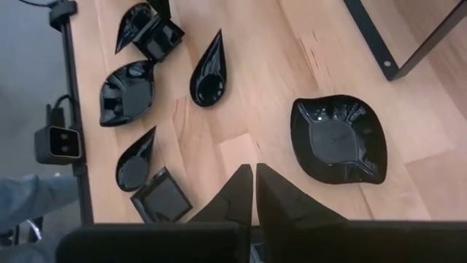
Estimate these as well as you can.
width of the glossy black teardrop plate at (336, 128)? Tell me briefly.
85 mm
